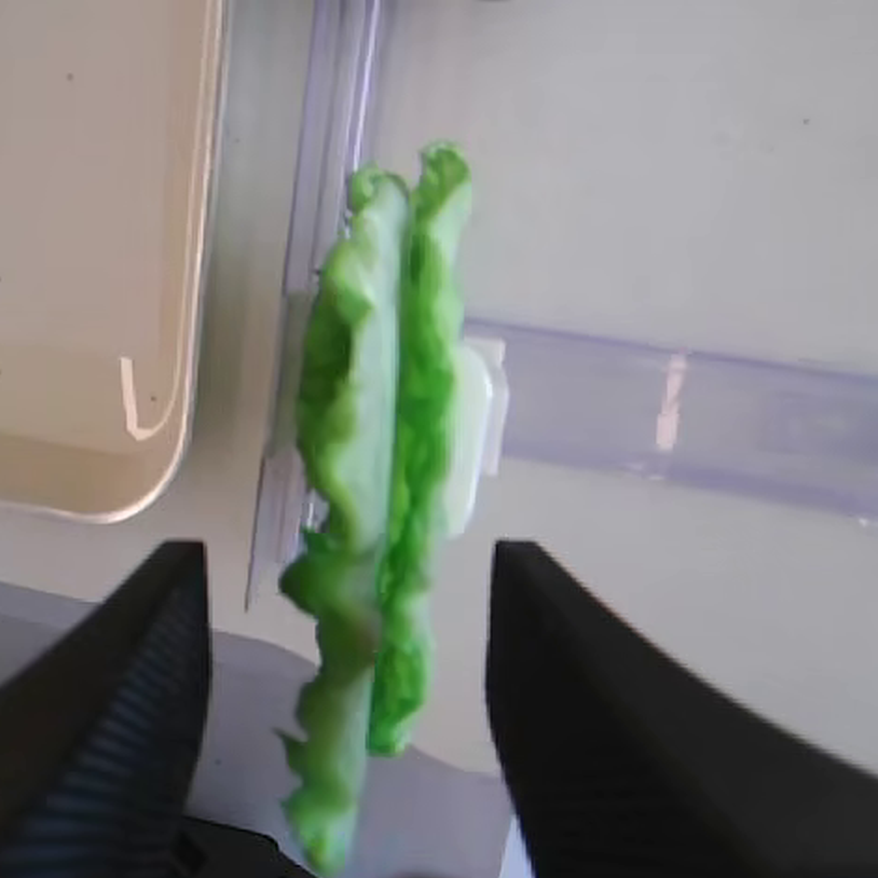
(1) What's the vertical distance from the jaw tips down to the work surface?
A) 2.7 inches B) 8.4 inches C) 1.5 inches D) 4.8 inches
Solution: D
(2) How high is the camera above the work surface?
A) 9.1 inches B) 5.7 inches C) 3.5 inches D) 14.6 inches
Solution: A
